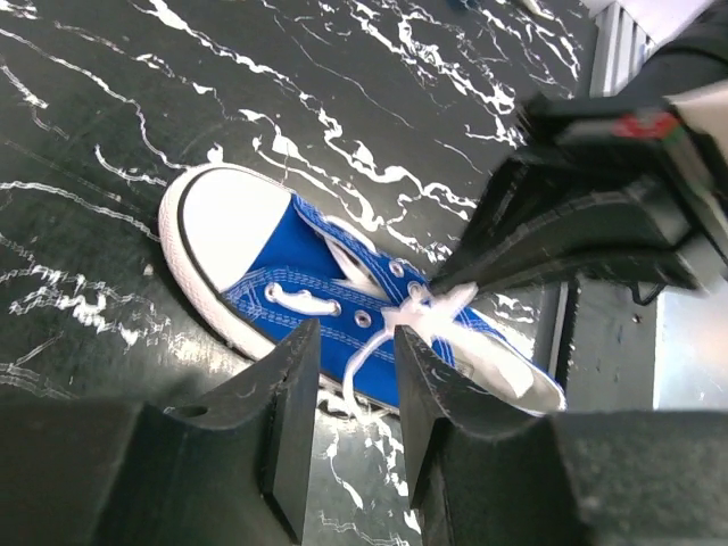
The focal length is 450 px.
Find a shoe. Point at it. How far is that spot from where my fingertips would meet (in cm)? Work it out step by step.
Where the fingertips would meet: pixel (359, 334), depth ≈ 14.9 cm
Shoe: pixel (256, 258), depth ≈ 23.1 cm
Ahead = object depth - fingertip depth = 23.1 - 14.9 = 8.2 cm
Right of the fingertips ≈ -5.5 cm
Down from the fingertips ≈ -2.9 cm
Straight-line distance = √(ahead² + right² + down²) = √(8.2² + (-5.5)² + (-2.9)²) = 10.3 cm
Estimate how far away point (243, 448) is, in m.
0.052
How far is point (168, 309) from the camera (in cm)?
24.3
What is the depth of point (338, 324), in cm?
24.7
